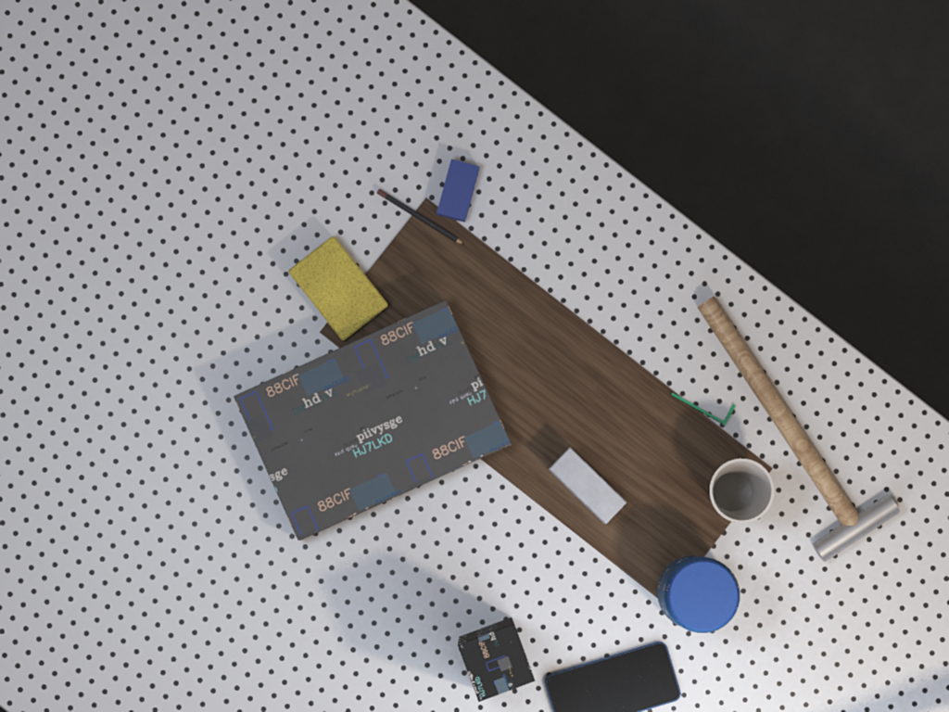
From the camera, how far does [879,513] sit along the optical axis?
2.97 meters

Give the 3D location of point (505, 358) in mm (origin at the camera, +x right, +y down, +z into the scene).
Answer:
(38, 3, 3008)

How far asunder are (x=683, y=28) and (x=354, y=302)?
3.237 feet

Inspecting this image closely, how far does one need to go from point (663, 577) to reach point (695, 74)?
3.463 feet

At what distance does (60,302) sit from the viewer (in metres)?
3.02

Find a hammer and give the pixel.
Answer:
(799, 443)

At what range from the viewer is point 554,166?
302.6 cm

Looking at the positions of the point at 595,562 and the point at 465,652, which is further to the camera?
the point at 595,562

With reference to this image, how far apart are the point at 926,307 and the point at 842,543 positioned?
83.3cm

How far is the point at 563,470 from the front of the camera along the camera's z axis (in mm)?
2945

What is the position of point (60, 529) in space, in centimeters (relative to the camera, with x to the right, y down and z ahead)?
(-50.4, 21.2, 299.8)

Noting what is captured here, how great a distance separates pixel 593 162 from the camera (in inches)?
119.14

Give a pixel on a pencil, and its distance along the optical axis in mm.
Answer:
(419, 216), 3013 mm

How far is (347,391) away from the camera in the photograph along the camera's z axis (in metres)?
2.96

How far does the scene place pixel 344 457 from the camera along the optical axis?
294.9 cm

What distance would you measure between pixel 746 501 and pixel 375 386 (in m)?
0.47

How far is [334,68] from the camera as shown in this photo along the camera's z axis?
3.04m

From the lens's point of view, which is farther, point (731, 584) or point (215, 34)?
point (215, 34)
